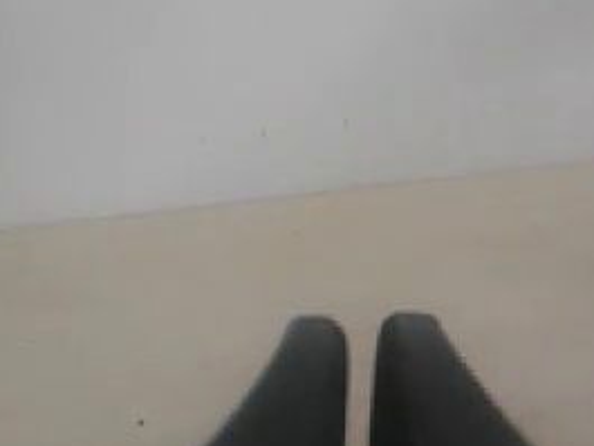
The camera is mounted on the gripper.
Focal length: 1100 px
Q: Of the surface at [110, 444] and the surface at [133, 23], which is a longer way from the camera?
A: The surface at [133, 23].
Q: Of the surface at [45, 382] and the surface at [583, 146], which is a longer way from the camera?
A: The surface at [583, 146].
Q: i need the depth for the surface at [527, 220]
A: 66.4 cm.
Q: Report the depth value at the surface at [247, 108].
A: 67.6 cm.
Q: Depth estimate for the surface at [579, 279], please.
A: 59.4 cm.
